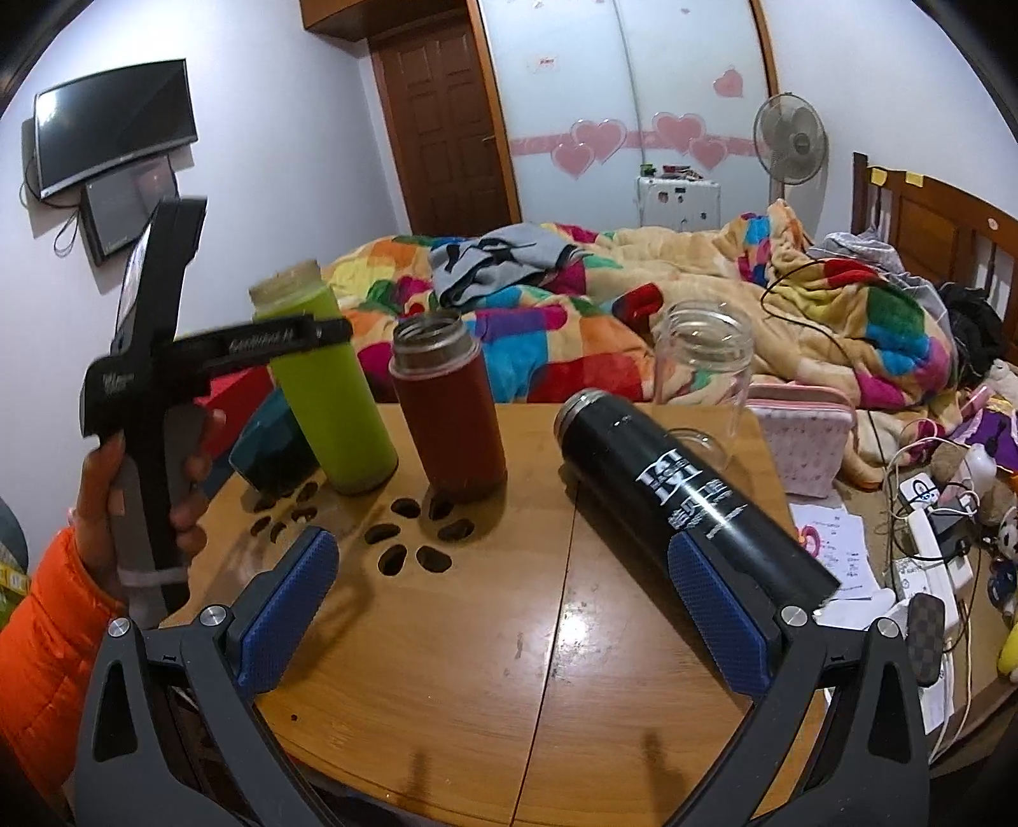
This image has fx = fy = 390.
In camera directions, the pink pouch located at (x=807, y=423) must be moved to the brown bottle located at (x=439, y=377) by 0.39 m left, 0.03 m up and 0.14 m back.
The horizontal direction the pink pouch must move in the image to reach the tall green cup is left.
